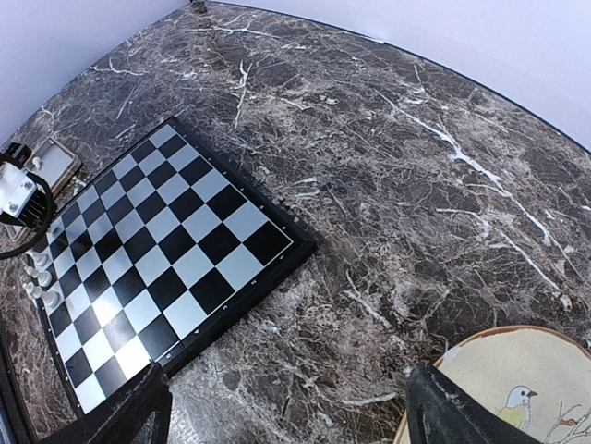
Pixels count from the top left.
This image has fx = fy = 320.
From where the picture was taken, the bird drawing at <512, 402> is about 17.2 centimeters away.
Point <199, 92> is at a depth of 44.6 centimeters.
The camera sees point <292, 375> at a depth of 22.9 centimeters.
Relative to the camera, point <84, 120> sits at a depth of 49.2 centimeters.
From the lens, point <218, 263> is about 27.2 centimeters away.
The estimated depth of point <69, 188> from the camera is 39.8 centimeters.
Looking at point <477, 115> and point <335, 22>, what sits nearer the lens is point <477, 115>.
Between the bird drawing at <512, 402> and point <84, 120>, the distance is 71.9 centimeters.
